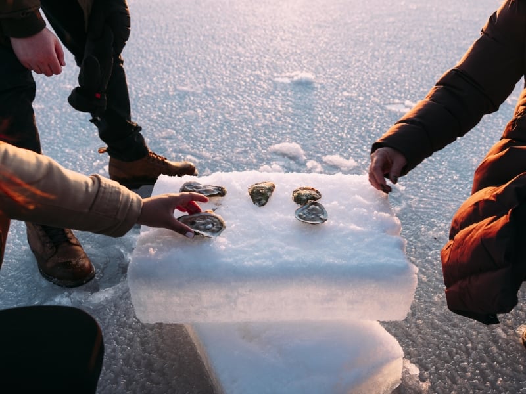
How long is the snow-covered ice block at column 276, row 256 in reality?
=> 1.8 feet
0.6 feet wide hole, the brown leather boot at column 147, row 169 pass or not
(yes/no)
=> yes
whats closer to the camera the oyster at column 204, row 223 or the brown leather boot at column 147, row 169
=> the oyster
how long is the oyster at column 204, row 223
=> 0.3 feet
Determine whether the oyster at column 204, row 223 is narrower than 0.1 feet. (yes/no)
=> no
